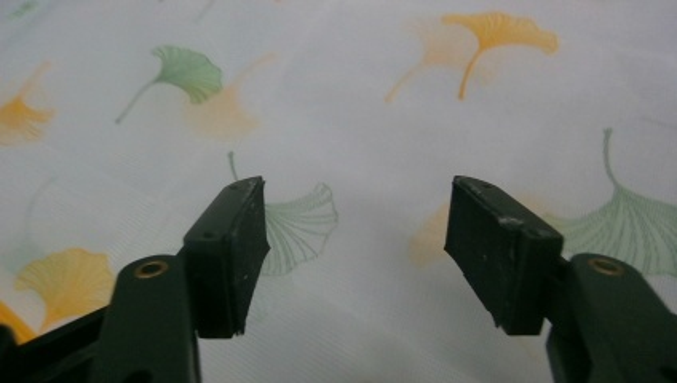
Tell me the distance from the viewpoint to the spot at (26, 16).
25.8cm.

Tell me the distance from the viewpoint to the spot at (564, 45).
16.2cm.

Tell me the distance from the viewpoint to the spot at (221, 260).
6.8cm.

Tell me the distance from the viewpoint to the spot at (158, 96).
19.3cm.

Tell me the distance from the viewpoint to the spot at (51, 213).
16.9cm.

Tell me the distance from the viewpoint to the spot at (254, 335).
12.9cm.

